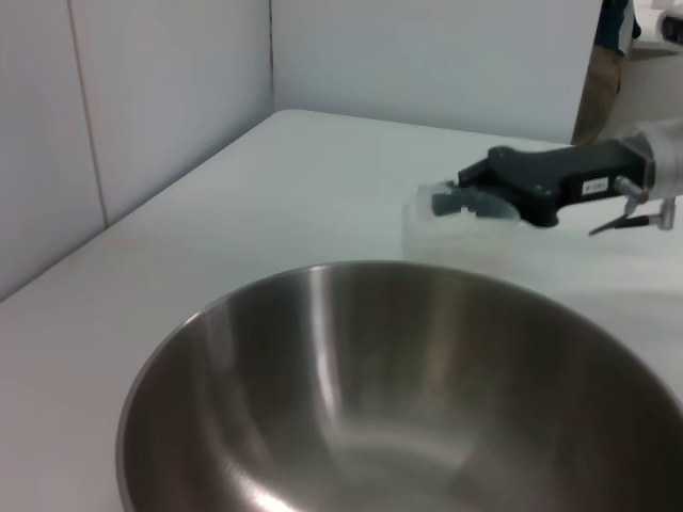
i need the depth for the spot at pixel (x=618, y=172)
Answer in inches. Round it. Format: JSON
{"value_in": 18}

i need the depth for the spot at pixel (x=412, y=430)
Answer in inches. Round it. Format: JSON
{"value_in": 14}

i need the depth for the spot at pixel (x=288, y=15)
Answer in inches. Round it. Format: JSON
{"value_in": 33}

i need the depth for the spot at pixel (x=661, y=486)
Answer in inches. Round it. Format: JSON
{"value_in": 10}

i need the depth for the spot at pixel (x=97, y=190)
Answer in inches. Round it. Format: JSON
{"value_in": 22}

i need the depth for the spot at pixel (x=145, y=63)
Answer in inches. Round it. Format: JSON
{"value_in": 23}

